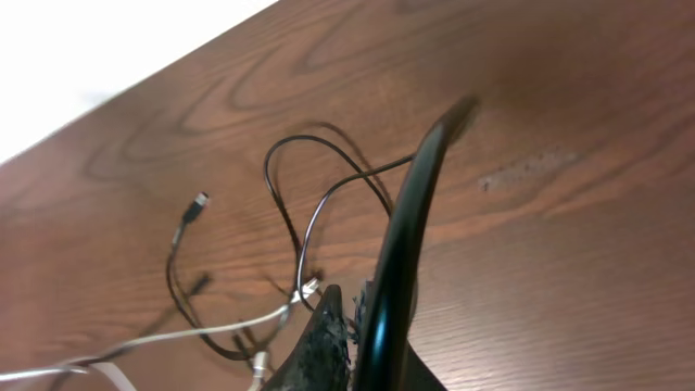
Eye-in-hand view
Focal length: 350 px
Tell me the distance from the viewpoint to the spot at <657, 59>. In cm, please. Leave out the unit.
29.2

Which one is more distant from the lens: the spot at <635, 172> or the spot at <108, 43>?
spot at <108, 43>

In three-dimensional space, how far apart are the spot at <97, 288> and the spot at <635, 172> (cm)? Leave out the unit.
65.0

How far does the spot at <228, 188> lie from the point of view of this shot (cm)? Leave out the unit.
43.9

What distance is the spot at <291, 139> from the camera at (cm)? Leave out the unit.
41.4

